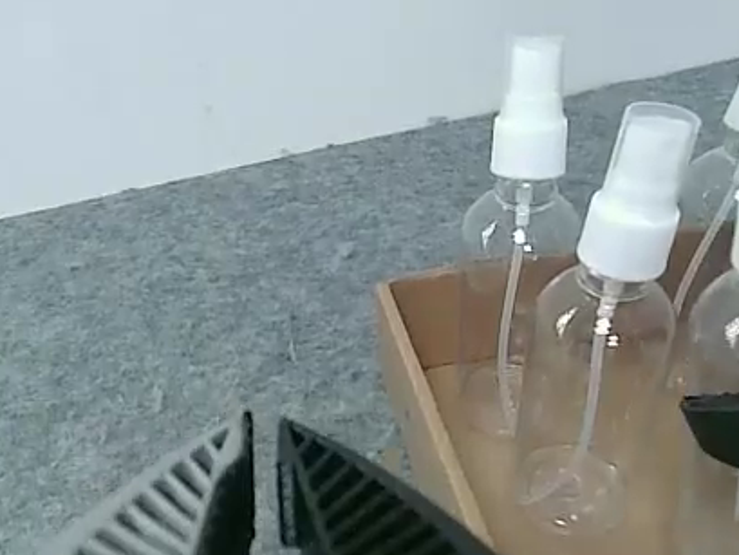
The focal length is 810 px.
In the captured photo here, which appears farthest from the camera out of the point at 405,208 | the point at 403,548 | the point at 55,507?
the point at 405,208

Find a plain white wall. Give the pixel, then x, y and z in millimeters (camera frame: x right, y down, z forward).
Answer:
(125,0), at (-120, -135, 401)

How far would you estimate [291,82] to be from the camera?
0.45 meters

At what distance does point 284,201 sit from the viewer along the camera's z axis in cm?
40.3

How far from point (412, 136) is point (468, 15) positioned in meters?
0.07

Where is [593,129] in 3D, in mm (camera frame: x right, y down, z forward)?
(121, -80, 450)

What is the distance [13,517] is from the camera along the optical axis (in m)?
0.27

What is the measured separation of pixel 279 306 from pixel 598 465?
143 mm

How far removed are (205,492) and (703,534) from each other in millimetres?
187

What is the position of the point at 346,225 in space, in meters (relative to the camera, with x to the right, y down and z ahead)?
(-0.011, -0.025, 0.382)

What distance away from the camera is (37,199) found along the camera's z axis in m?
0.44

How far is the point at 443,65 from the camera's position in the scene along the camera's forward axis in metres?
0.46

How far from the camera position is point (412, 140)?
1.437 feet

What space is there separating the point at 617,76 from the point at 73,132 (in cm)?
31.5

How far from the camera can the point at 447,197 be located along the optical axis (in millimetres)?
393

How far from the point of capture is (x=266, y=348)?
0.32 meters

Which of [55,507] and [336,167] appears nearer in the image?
[55,507]

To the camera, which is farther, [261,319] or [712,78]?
[712,78]
